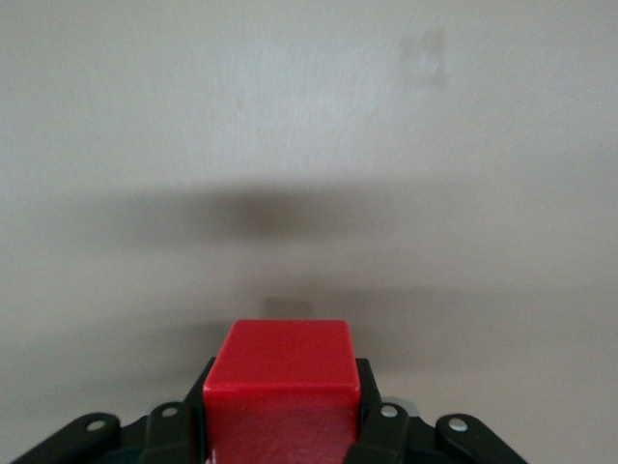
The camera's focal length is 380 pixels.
how much further is pixel (478, 29) than the red block at (280, 382) from the cam
Answer in cm. Roughly is fine. -> approx. 6 cm
If you measured from the camera, would pixel (148, 433) or pixel (211, 63) be closer? -> pixel (148, 433)
Camera-to-pixel (569, 39) range in cm? Roughly is fine. -> approx. 19 cm
